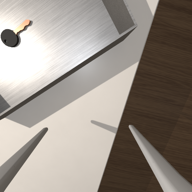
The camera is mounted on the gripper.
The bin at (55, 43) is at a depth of 15.7 cm.
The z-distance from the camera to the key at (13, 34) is 15.1 cm.
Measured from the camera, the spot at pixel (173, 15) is 73.4 cm away.
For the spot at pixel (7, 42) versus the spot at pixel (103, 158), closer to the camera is the spot at pixel (7, 42).
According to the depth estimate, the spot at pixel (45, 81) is 16.9 cm from the camera.
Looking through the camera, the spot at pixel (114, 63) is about 16.7 cm away.
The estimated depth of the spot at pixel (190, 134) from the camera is 94.2 cm.
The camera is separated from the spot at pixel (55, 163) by 20.8 cm.
